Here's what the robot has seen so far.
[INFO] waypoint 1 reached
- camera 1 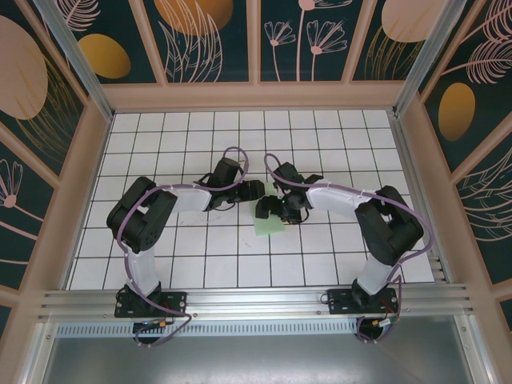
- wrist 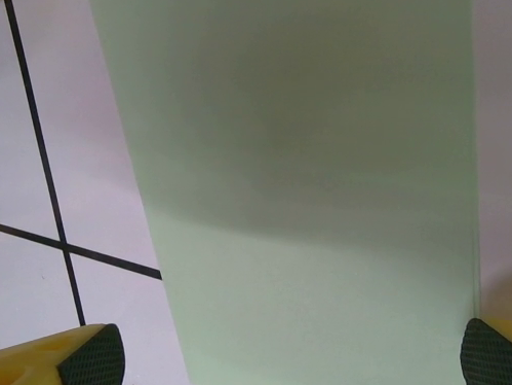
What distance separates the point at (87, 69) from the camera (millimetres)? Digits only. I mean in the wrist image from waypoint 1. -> 125
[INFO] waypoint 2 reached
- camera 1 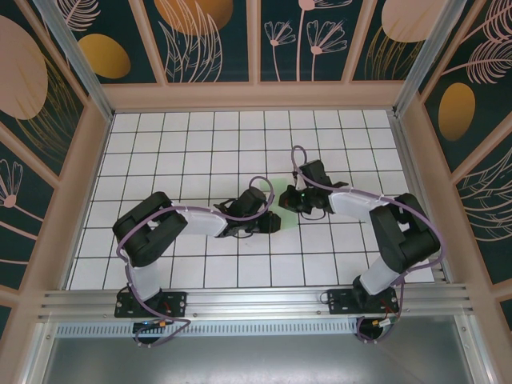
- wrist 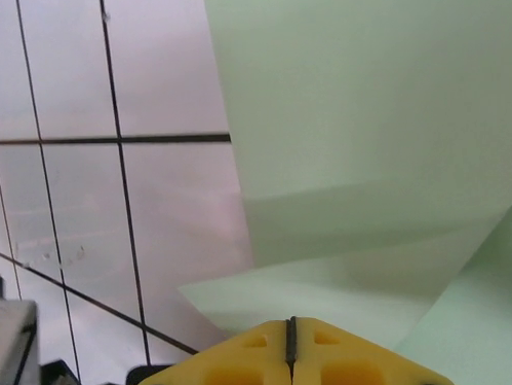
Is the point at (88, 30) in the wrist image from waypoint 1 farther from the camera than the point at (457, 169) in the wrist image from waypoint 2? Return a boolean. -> True
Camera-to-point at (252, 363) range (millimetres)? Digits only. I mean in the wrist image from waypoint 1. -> 136
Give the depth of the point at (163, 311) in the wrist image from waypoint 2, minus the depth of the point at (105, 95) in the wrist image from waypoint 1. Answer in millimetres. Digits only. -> 80
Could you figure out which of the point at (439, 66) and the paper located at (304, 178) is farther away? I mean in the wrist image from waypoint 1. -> paper located at (304, 178)
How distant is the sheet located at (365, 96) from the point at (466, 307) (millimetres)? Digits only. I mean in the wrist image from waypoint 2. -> 62
